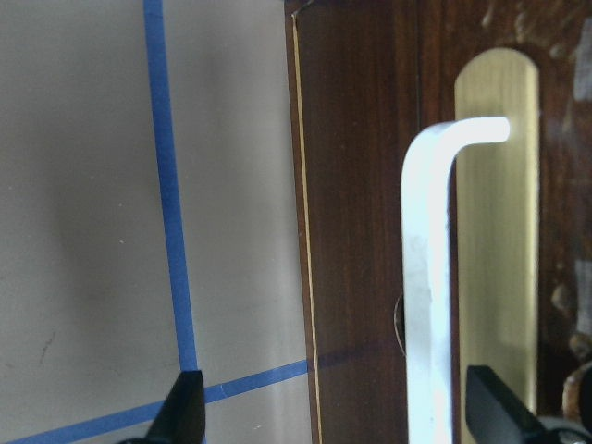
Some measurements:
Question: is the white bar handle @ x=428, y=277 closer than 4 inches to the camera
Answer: No.

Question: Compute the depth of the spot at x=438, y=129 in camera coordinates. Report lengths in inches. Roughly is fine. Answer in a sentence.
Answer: The spot at x=438, y=129 has a depth from the camera of 5 inches.

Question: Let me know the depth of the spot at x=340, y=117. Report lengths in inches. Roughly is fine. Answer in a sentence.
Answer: The spot at x=340, y=117 has a depth from the camera of 9 inches.

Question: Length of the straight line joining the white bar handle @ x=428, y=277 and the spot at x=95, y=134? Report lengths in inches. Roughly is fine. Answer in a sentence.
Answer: The distance separating the white bar handle @ x=428, y=277 and the spot at x=95, y=134 is roughly 7 inches.

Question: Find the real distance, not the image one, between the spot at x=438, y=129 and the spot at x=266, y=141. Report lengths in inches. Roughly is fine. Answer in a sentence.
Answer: As the crow flies, the spot at x=438, y=129 to the spot at x=266, y=141 is 6 inches.

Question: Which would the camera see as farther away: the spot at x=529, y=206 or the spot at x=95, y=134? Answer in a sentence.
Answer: Of the pair the spot at x=529, y=206 and the spot at x=95, y=134, the one farther out is the spot at x=95, y=134.

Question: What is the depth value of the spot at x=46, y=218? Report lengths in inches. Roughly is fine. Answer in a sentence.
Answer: The estimated depth of the spot at x=46, y=218 from the camera is 9 inches.

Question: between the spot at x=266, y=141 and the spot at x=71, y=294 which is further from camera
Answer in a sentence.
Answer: Of the spot at x=266, y=141 and the spot at x=71, y=294, the camera is farther from the spot at x=266, y=141.

